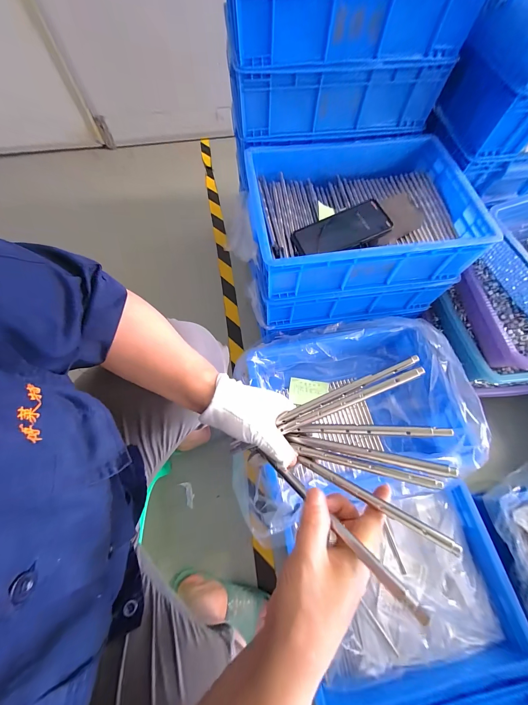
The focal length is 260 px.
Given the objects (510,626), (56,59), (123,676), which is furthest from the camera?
(56,59)

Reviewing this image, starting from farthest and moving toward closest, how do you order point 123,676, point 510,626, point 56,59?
point 56,59, point 510,626, point 123,676

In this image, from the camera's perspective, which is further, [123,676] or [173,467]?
[173,467]

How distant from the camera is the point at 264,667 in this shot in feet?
0.535

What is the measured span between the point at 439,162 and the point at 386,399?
0.510 meters

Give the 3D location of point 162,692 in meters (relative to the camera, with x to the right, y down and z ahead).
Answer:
(-0.094, 0.314, 0.238)

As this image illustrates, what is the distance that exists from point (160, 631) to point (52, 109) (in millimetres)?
1821

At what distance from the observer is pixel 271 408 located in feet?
0.891

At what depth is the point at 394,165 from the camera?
56.0 centimetres

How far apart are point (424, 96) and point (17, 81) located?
1.609 meters

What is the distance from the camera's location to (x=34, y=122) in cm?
119.3

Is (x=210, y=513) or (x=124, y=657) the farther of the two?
(x=210, y=513)

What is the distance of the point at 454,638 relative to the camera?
48.1cm

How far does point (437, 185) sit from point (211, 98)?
3.701 ft

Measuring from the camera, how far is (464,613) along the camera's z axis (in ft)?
1.621

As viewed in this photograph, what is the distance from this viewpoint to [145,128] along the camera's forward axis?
3.898 ft

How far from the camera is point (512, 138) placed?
19.06 inches

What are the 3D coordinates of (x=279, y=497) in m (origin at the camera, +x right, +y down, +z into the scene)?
(0.027, 0.257, 0.454)

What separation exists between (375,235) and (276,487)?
0.476m

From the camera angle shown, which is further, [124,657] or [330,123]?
[330,123]

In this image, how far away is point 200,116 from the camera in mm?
1179

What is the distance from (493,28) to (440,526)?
93.1 cm

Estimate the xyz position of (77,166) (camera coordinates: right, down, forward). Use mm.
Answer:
(-937, -934, 1290)
